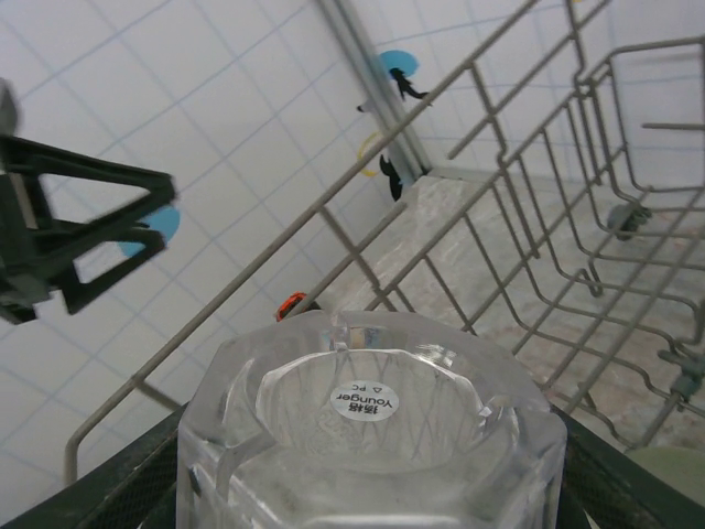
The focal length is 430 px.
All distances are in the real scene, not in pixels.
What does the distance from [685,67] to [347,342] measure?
1.341ft

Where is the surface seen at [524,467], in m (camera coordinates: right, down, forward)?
(0.027, 0.032, 0.069)

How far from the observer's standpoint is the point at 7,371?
0.488 m

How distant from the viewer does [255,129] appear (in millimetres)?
573

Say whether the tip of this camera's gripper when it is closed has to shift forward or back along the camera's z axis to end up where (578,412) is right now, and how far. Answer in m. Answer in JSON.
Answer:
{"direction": "forward", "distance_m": 0.220}

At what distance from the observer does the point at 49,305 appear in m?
0.493

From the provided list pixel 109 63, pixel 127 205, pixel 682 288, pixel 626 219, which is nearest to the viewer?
pixel 127 205

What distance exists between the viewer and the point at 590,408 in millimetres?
309

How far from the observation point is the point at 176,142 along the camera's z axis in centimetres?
52.6

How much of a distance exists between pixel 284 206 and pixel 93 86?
0.878 ft

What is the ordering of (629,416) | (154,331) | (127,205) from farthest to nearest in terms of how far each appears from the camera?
(154,331), (629,416), (127,205)

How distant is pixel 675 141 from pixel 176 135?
534mm

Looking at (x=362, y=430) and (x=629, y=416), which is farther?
(x=629, y=416)

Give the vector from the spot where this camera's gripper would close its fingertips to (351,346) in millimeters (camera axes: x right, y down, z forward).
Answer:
(-3, -16, 6)

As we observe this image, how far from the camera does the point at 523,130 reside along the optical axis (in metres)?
0.518

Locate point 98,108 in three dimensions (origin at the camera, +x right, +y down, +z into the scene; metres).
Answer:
(-0.286, -0.174, 0.473)

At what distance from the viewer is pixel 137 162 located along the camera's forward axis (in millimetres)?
508

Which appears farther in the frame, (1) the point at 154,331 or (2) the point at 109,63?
(1) the point at 154,331

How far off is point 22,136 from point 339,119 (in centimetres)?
38.5

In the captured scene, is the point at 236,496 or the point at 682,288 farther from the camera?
the point at 682,288

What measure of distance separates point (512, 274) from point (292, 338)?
271 mm

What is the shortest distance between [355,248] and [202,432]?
0.537ft

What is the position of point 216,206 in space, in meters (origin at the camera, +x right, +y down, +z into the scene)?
(-0.186, -0.078, 0.571)

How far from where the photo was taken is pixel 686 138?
38.8cm

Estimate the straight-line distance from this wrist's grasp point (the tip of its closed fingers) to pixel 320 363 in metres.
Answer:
0.017

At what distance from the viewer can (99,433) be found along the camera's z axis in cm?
56.2

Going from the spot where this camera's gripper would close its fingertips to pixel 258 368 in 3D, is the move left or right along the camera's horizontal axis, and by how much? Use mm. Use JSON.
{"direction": "left", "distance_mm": 23}
